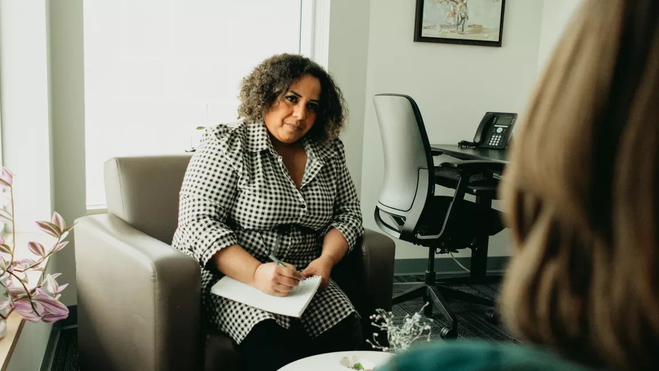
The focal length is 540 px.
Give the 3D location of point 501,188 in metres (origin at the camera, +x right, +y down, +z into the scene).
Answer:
(0.10, 0.00, 0.32)

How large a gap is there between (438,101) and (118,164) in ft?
6.76

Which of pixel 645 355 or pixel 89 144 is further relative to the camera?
pixel 89 144

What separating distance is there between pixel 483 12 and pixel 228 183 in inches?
90.1

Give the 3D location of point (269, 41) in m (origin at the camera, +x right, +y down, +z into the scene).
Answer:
(-0.32, -0.77, 2.90)

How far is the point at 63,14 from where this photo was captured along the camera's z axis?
2.25 m

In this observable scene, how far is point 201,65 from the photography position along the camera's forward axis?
274 cm

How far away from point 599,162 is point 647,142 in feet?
0.07

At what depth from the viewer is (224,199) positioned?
64.2 inches

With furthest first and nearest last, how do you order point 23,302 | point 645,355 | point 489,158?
point 489,158, point 23,302, point 645,355

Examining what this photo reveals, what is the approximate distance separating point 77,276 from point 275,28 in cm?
172

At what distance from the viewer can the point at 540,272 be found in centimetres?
29

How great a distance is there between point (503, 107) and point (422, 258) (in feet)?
3.58

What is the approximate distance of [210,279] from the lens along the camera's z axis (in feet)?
5.40

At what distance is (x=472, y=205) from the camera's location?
254 cm

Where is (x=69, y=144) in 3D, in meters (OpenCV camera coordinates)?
(-1.11, -0.17, 2.30)

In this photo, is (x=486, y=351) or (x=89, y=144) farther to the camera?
(x=89, y=144)

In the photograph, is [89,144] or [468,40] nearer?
[89,144]

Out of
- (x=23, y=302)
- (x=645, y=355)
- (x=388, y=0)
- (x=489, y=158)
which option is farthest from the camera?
(x=388, y=0)

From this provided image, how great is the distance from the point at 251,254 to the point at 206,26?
1543 mm

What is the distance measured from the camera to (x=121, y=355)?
1559mm

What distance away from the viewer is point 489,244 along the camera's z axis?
3.59 meters

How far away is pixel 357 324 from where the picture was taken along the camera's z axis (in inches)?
65.1
